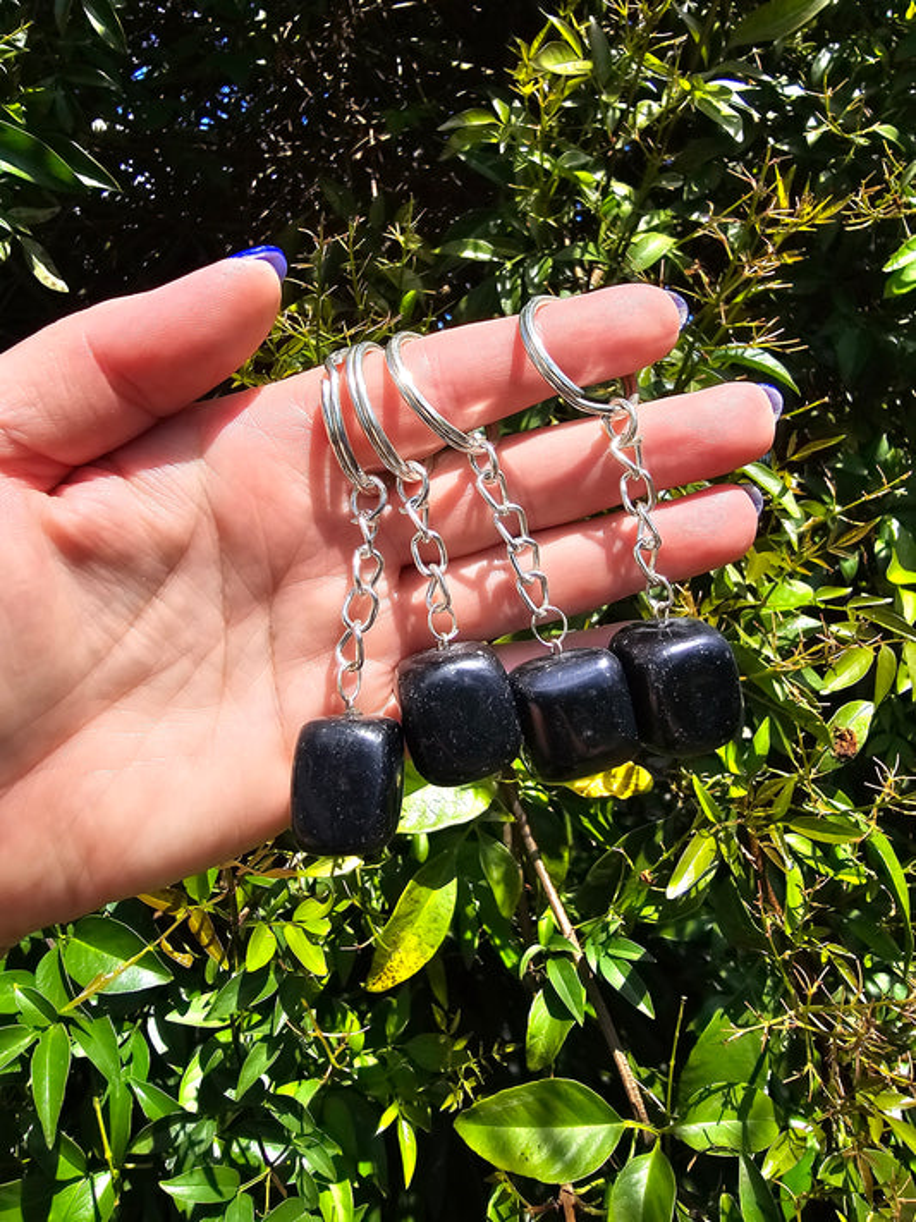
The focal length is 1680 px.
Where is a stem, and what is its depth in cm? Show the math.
Position in the image: (580, 958)
Opposite edges: (504, 782), (648, 1136)
Size in the image = sqrt((648 - 504)^2 + (1136 - 782)^2) = 382 px
Actual size: about 7.3 cm
Depth = focal length * actual size / size in the image = 1680 * 7.3 / 382 = 32.1 cm
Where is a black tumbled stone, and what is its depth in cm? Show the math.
Position in the image: (348, 784)
Opposite edges: (334, 855), (360, 717)
Size in the image = sqrt((360 - 334)^2 + (855 - 717)^2) = 140 px
Actual size: about 2.5 cm
Depth = focal length * actual size / size in the image = 1680 * 2.5 / 140 = 30.0 cm
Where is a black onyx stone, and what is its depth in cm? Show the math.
Position in the image: (458, 714)
Opposite edges: (444, 648), (473, 781)
Size in the image = sqrt((473 - 444)^2 + (781 - 648)^2) = 136 px
Actual size: about 2.4 cm
Depth = focal length * actual size / size in the image = 1680 * 2.4 / 136 = 29.6 cm
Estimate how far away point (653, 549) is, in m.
0.324
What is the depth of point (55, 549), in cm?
30.3
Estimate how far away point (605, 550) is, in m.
0.329
